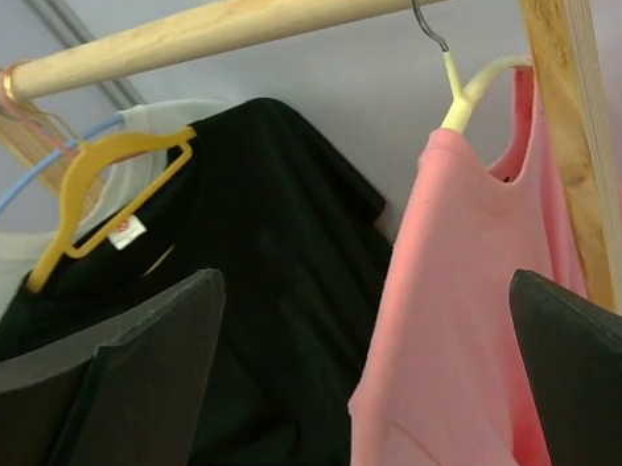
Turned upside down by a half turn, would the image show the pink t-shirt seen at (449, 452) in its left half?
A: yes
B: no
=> A
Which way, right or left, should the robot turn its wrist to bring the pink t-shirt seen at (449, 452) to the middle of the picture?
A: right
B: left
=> A
